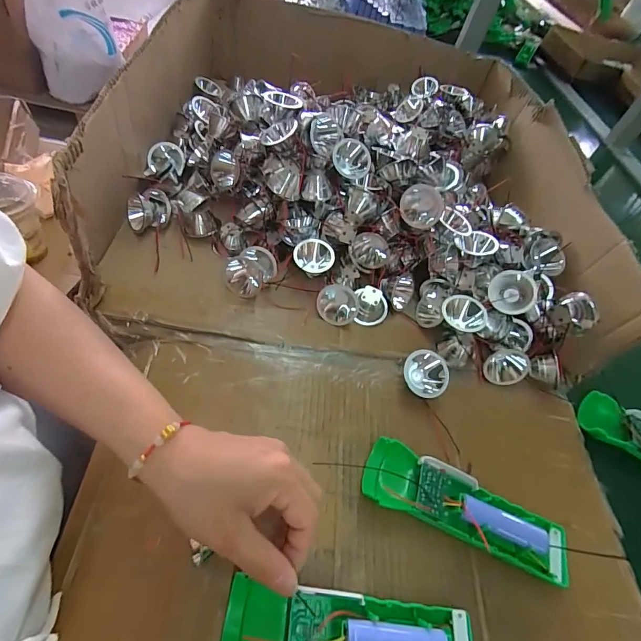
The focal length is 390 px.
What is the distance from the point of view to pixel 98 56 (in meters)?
1.124

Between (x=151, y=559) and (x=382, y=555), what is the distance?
167 millimetres

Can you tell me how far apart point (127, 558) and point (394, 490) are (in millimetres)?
197

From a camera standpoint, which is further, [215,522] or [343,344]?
[343,344]

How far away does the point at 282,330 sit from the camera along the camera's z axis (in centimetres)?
38.9

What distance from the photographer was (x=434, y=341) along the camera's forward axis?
0.416 meters

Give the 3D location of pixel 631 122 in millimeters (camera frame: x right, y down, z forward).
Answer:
(592, -379, 724)

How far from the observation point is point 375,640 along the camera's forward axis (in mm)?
254

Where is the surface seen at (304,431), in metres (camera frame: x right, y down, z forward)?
(-0.015, 0.096, 0.349)

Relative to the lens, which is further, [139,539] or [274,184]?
[274,184]

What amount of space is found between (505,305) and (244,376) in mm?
266

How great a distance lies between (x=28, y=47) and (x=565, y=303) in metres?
1.447

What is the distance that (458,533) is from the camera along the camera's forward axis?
1.006 feet

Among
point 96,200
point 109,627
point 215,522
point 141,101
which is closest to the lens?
point 215,522

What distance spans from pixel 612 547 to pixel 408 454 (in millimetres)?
175

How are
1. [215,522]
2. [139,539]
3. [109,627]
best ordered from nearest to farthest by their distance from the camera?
1. [215,522]
2. [109,627]
3. [139,539]

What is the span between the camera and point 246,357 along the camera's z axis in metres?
0.375

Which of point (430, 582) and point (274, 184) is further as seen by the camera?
point (274, 184)

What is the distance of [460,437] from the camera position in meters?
0.367

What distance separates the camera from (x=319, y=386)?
37.2cm

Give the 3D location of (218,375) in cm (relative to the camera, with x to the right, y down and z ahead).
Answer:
(-9.5, 5.0, 36.2)

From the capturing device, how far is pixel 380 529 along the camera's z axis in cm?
31.7

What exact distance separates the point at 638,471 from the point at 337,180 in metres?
0.429
